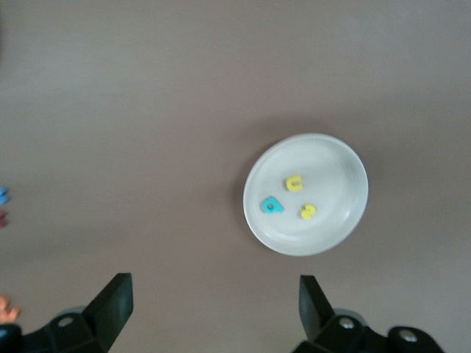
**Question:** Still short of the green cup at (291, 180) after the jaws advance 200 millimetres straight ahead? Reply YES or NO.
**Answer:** Not found

**Question:** Point to the beige plate, then give the depth in mm.
**Answer:** (346, 221), 470 millimetres

